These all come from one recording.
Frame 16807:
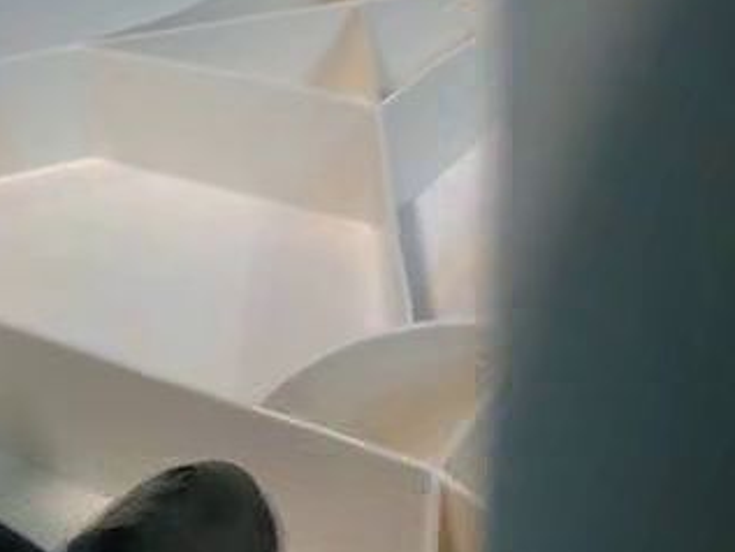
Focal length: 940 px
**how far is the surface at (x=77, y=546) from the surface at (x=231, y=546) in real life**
roughly 1.5 cm

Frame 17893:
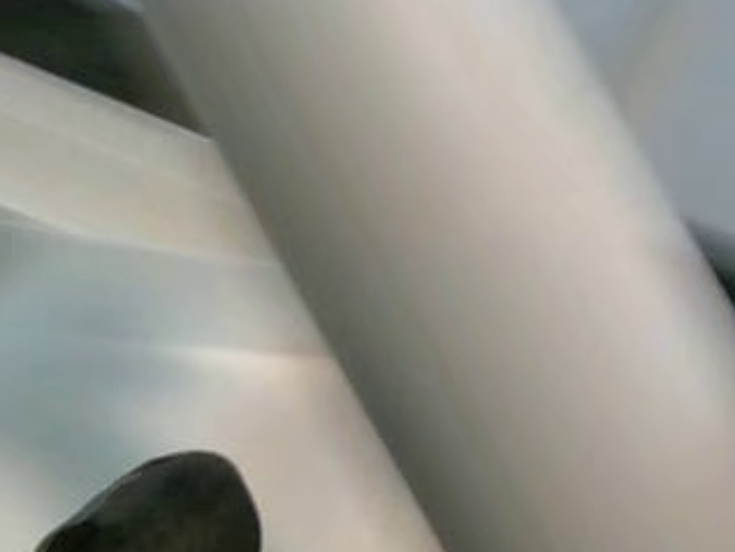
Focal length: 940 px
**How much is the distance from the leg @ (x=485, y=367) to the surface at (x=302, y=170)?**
2.4 cm

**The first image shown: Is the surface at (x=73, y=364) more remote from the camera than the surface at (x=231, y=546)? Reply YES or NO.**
YES.

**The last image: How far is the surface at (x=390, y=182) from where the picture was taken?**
Somewhere near 8.1 cm.

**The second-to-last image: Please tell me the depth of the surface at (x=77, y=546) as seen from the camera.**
It's 8.9 cm away.

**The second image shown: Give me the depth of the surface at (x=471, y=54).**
Approximately 8.3 cm.

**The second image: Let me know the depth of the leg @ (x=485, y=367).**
Its depth is about 7.9 cm.

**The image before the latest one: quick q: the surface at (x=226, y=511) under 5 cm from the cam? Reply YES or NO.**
NO.

